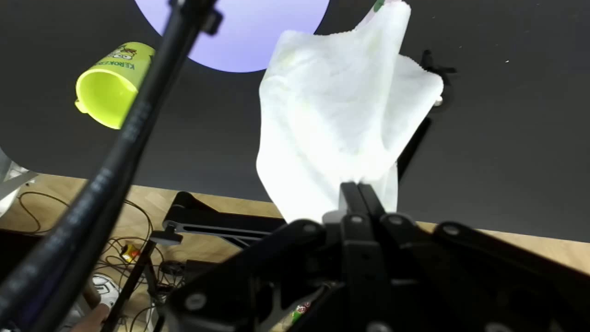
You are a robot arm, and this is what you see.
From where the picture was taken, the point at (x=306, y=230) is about 0.118 metres away.
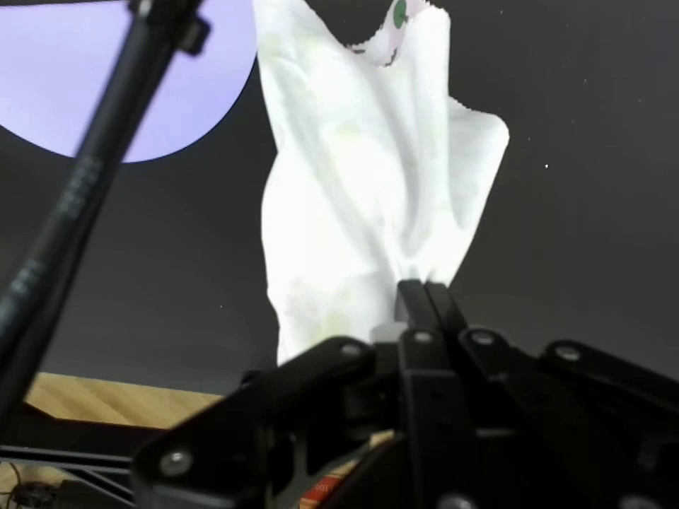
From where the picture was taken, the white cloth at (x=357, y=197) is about 0.180 metres away.
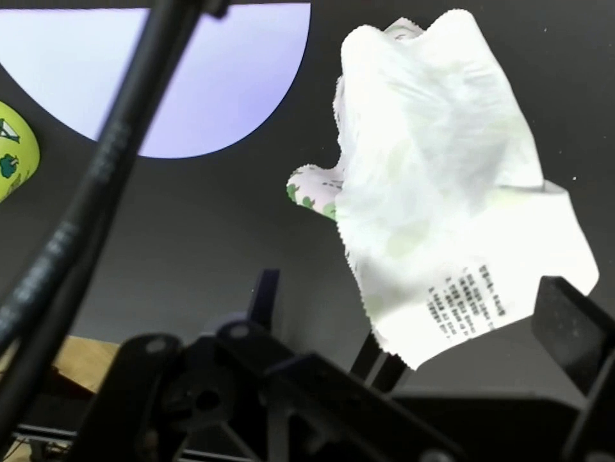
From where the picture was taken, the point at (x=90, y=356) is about 1.791 metres away.
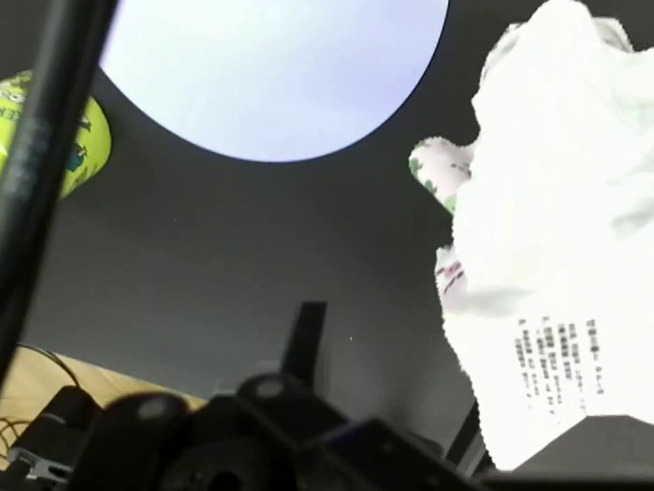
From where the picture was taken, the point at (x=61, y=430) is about 0.407 metres away.
